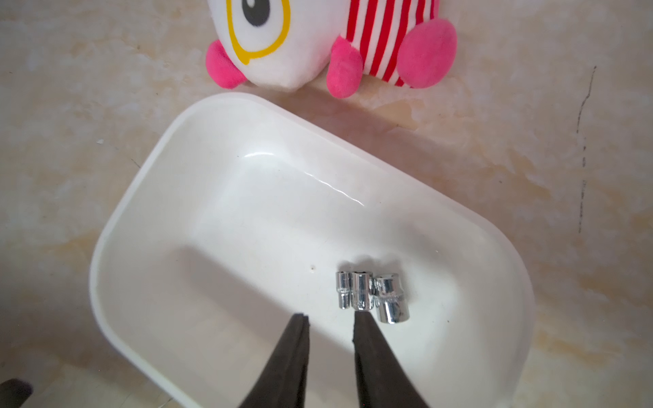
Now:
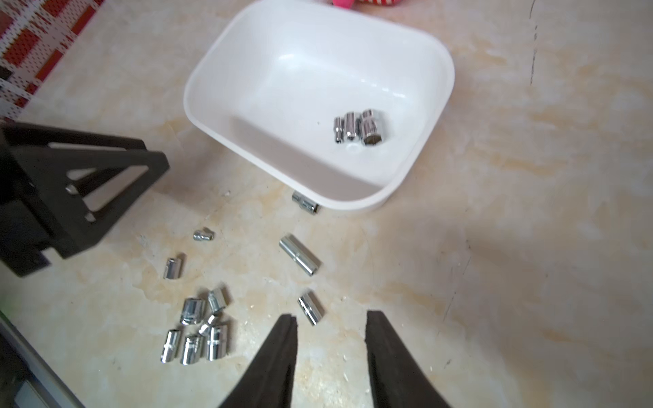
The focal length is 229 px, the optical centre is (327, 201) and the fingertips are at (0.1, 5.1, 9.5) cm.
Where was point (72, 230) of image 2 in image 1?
out of view
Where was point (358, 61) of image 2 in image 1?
[370, 193]
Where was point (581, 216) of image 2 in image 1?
out of view
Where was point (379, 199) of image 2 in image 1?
out of view
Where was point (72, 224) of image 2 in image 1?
out of view
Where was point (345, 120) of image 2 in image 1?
[352, 279]
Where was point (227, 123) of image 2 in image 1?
[171, 264]
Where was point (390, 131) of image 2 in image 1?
[411, 290]
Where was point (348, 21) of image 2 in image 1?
[350, 158]
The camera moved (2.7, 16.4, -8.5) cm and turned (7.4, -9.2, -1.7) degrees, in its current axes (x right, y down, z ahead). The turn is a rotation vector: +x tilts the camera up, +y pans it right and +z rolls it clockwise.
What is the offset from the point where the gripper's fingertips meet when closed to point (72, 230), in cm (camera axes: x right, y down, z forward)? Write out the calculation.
In image 1: out of view, so can't triangulate
Depth ~ 15.3 cm
Right of the camera ~ -17.1 cm
Down from the camera ~ 1.8 cm
Offset = (right, down, depth) - fingertips = (-17.1, 1.8, 15.3) - (0.1, 5.1, 9.5) = (-17.2, -3.3, 5.8) cm
Would closing now pinch that exact spot? no
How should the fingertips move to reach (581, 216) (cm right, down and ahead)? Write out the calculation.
In image 1: out of view, so can't triangulate
Depth ~ 19.2 cm
Right of the camera = (x - centre x) * depth / focal length = (581 - 327) * 19.2 / 229 = 21.3 cm
Down from the camera = (y - centre y) * depth / focal length = (216 - 201) * 19.2 / 229 = 1.3 cm
Offset = (right, down, depth) - fingertips = (21.3, 1.3, 19.2) - (0.1, 5.1, 9.5) = (21.2, -3.8, 9.7) cm
Would closing now pinch that exact spot? no
